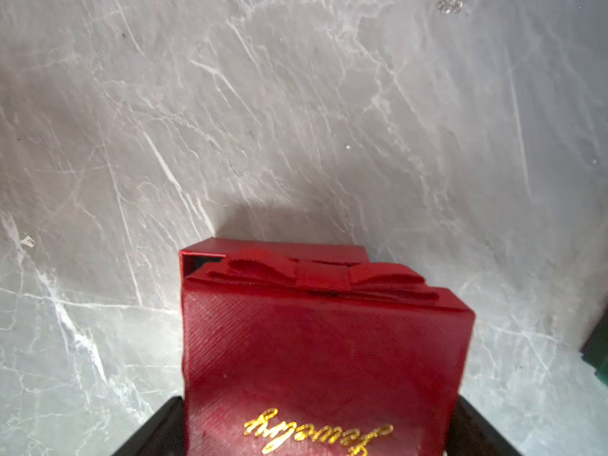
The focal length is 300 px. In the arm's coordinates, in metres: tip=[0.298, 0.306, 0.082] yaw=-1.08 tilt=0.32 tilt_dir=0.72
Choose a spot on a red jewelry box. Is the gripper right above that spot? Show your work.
Red jewelry box: pixel (326, 352)
Going straight down, the gripper lands at: (317, 411)
Gap right in the image: about 0.003 m
Gap up in the image: about 0.022 m
Image right, in the arm's axes = (cos(yaw), sin(yaw)) = (cos(-1.08), sin(-1.08)) = (0.471, -0.882)
Image up, in the arm's axes = (-sin(yaw), cos(yaw)) = (0.882, 0.471)
Move = gap right * image right + gap up * image up = 0.003 * (0.471, -0.882) + 0.022 * (0.882, 0.471) = (0.021, 0.008) m
Target = tip + move = (0.298, 0.306) + (0.021, 0.008) = (0.319, 0.314) m
Length of the move = sqrt(0.021^2 + 0.008^2) = 0.022 m
Lined up (within 0.02 m)? 0.022 >= 0.02, so no
